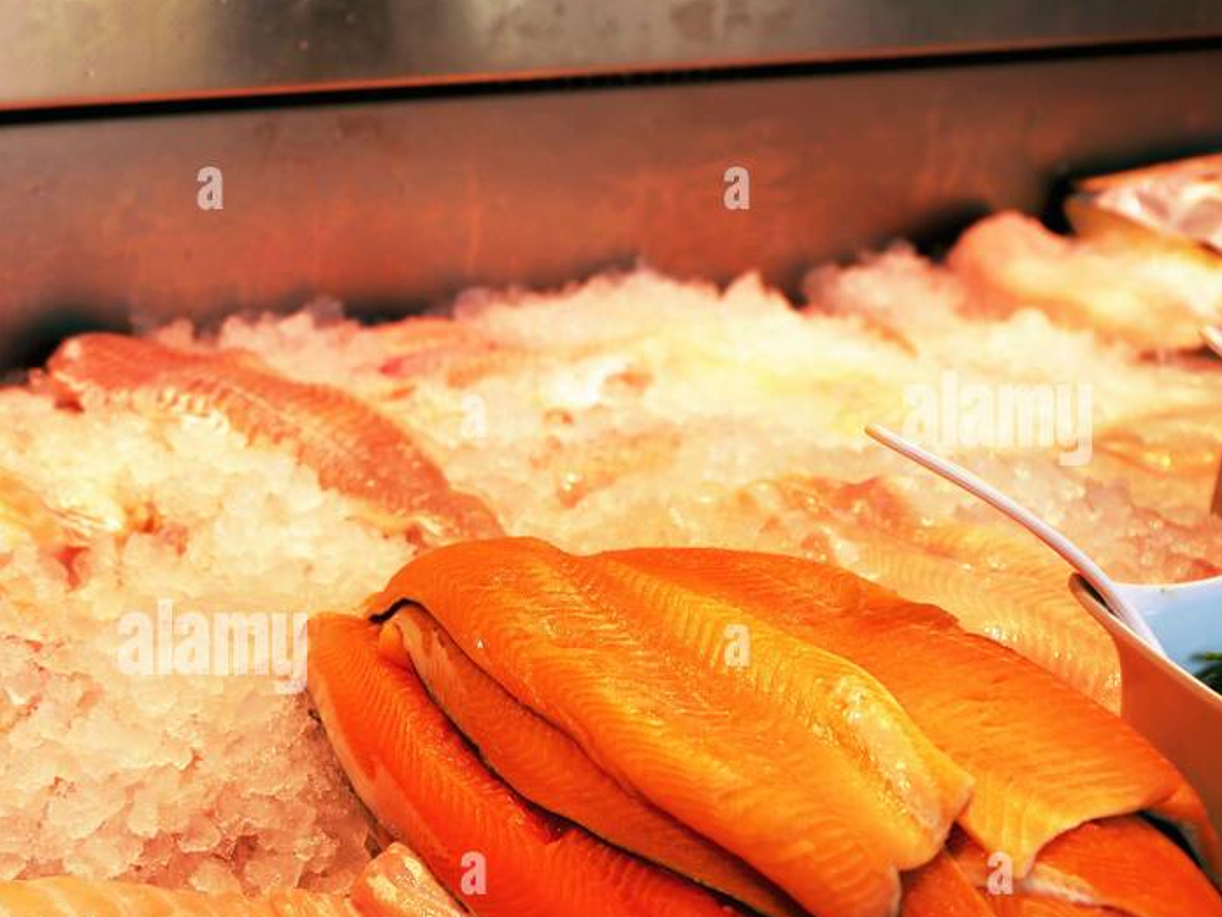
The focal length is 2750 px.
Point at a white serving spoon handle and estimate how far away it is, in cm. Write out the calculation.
Position in the image: (1040, 529)
Opposite edges: (871, 427), (1163, 643)
Span in pixels = sqrt((1163 - 871)^2 + (643 - 427)^2) = 363 px
True span: about 14.8 cm
Distance = focal length * true span / span in pixels = 2750 * 14.8 / 363 = 112.1 cm
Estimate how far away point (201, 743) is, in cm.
116.0
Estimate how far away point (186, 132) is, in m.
1.57
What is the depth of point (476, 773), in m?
1.09
